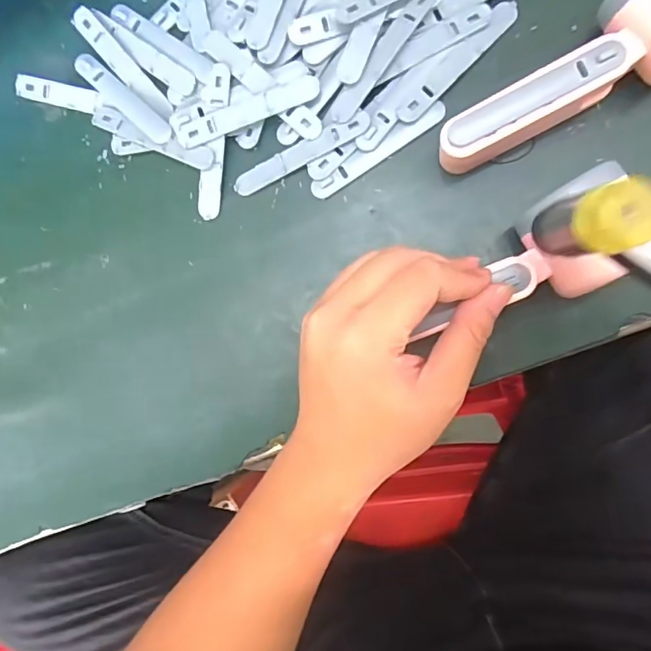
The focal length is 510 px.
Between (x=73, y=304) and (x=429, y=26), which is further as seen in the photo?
(x=73, y=304)

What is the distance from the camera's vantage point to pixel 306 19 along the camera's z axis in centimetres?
31.0

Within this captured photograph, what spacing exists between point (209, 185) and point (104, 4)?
0.148 metres

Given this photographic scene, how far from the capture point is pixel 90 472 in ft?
1.161

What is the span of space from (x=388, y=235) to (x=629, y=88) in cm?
16.7

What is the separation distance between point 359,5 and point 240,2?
0.082m

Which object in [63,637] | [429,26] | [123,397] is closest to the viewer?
[429,26]

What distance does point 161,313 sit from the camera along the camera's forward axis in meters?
0.347

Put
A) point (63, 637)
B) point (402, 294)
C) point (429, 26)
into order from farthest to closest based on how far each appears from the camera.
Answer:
point (63, 637), point (429, 26), point (402, 294)

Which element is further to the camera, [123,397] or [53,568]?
[53,568]

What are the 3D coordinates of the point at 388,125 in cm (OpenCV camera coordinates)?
(3.9, -12.4, 31.4)

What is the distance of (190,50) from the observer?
33.3cm

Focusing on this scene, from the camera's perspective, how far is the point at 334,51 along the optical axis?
0.318 m

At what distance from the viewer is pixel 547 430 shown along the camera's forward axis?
423 mm

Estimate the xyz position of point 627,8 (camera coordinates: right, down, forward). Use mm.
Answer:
(157, -165, 264)

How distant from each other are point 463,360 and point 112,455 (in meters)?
0.250

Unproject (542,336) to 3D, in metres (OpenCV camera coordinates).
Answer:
(0.131, 0.006, 0.304)

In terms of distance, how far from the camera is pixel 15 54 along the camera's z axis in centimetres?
36.4

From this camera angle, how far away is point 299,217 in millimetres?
329

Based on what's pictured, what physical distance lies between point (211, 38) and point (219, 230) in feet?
0.396

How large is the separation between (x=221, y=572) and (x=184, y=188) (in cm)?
23.9

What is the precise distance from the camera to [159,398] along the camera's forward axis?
0.348 m

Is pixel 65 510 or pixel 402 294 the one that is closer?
pixel 402 294
